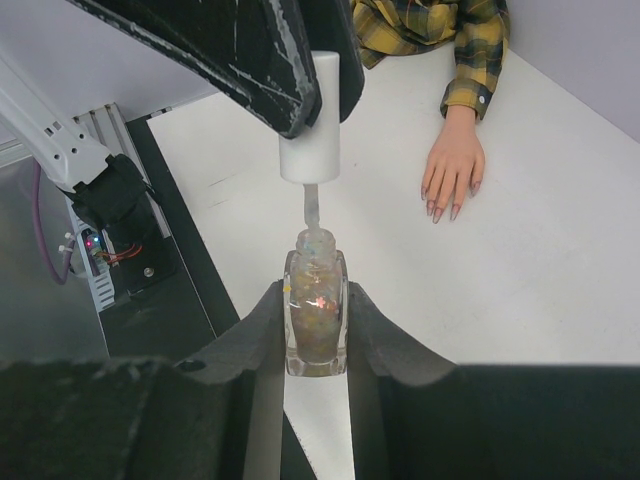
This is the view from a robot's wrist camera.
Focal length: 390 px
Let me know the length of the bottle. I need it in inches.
approximately 1.9 inches
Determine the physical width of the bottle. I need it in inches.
approximately 0.8 inches
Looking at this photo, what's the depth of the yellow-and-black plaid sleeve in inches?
approximately 28.9 inches
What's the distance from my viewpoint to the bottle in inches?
approximately 4.7 inches
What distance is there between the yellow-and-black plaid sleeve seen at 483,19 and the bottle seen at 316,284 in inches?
approximately 32.1 inches
